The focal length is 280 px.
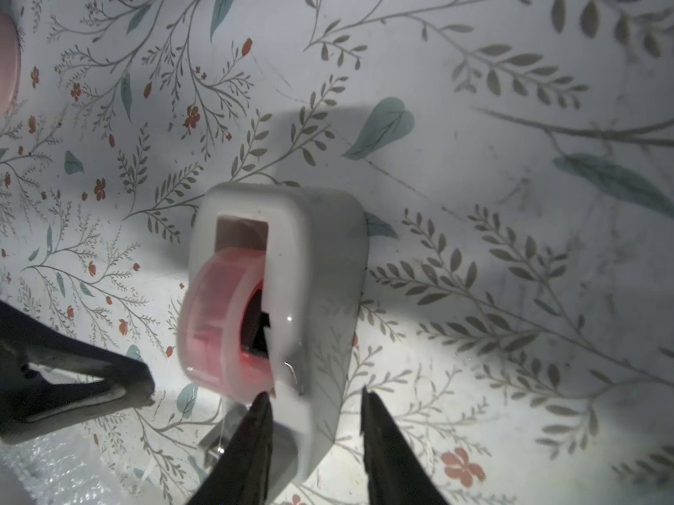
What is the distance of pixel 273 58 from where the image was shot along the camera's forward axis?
0.466 feet

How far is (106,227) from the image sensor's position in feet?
0.681

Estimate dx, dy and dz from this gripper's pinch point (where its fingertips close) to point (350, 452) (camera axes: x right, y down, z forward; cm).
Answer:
(1.1, 4.0, 4.2)

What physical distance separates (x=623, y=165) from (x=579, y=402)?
7.4cm

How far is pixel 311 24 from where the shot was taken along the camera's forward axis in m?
0.133

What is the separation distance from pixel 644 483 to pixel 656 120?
0.106 meters

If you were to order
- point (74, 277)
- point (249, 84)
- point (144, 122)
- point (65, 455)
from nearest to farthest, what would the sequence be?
point (249, 84) < point (144, 122) < point (74, 277) < point (65, 455)

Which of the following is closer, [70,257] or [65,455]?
[70,257]

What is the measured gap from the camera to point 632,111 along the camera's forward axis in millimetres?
94

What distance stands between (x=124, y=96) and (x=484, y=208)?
23.8cm

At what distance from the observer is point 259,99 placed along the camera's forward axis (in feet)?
0.483

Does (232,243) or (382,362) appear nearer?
(232,243)

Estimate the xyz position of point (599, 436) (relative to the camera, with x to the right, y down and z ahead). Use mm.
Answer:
(88, 58, 102)

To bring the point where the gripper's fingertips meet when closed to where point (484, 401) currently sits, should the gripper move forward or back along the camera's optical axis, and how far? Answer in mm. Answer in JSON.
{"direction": "forward", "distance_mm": 19}

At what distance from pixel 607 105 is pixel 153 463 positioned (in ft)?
1.006

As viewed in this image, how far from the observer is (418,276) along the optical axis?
121 millimetres

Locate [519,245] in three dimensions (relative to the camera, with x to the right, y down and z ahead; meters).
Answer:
(0.065, -0.002, 0.107)

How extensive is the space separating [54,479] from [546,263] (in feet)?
1.426

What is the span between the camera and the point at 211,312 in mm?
89

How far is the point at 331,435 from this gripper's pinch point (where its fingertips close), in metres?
0.046

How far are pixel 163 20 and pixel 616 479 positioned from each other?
11.75 inches

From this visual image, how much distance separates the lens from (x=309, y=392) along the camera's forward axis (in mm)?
102

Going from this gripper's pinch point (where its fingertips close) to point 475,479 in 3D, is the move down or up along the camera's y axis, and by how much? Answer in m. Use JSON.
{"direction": "down", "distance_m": 0.035}

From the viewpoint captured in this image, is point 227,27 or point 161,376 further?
point 161,376

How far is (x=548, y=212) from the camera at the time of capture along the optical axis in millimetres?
103

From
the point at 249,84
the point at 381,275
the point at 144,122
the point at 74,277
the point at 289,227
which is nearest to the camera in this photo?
the point at 289,227

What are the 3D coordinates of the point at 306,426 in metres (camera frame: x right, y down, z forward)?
(-0.012, 0.061, 0.107)
